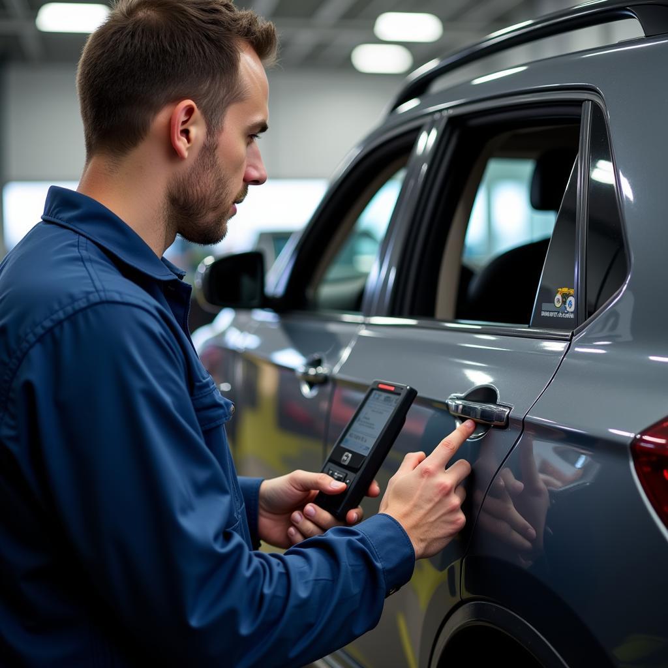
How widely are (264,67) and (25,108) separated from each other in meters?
12.8

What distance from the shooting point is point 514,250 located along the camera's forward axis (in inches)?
102

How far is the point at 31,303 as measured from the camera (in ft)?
3.36

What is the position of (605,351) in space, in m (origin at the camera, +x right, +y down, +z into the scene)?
(0.40, 0.03, 1.28)

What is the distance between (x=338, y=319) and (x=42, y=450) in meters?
1.38

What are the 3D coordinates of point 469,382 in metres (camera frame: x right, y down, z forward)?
(0.24, 0.09, 1.52)

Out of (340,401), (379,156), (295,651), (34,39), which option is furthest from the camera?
(34,39)

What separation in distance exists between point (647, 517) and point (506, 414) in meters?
0.33

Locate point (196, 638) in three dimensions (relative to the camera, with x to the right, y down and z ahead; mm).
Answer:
(-164, 363, 1024)

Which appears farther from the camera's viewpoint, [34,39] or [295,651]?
[34,39]

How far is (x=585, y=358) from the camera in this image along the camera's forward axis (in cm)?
131

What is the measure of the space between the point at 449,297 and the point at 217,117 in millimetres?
1063

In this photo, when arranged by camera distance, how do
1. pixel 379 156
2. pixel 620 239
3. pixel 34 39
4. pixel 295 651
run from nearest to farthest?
pixel 295 651
pixel 620 239
pixel 379 156
pixel 34 39

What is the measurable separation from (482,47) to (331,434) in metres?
0.98

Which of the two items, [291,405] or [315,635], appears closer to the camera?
[315,635]

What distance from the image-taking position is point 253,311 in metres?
3.00

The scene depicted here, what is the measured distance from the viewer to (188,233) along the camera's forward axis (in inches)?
52.9

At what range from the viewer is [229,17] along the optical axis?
133cm

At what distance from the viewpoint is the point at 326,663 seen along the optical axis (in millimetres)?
2078

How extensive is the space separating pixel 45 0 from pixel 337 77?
5.55 meters

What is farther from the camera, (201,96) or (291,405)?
(291,405)

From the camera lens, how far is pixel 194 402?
1181 mm

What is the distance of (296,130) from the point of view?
14.1m
